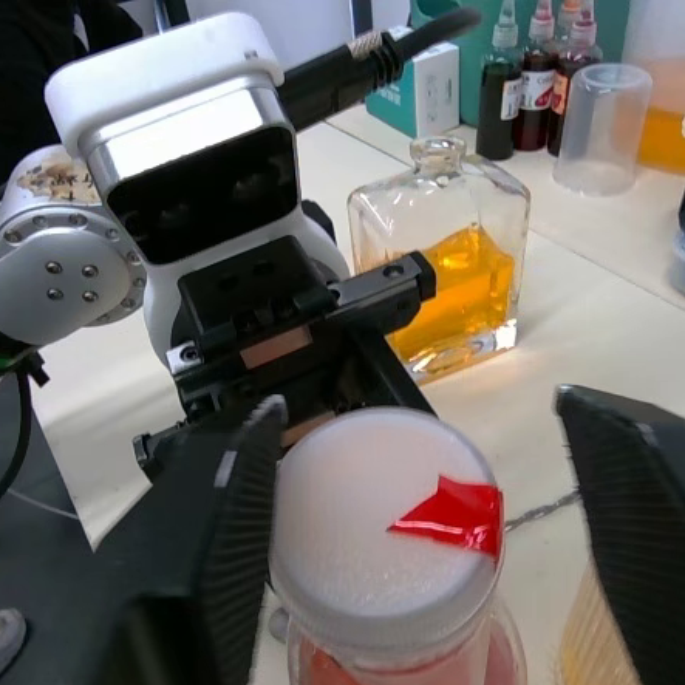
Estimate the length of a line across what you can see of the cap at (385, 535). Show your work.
True span ≈ 4.0 cm
Endpoints: (385, 408), (385, 659)
Apparent span = 659 - 408 = 251 px
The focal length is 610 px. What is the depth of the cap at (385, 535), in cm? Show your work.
Depth = focal length * true span / apparent span = 610 * 4.0 / 251 = 9.7 cm
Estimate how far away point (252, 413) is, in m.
0.101
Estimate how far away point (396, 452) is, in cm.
10.1
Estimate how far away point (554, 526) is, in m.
0.303
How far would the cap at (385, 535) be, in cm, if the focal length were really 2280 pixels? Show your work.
Depth = focal length * true span / apparent span = 2280 * 4.0 / 251 = 36.3 cm
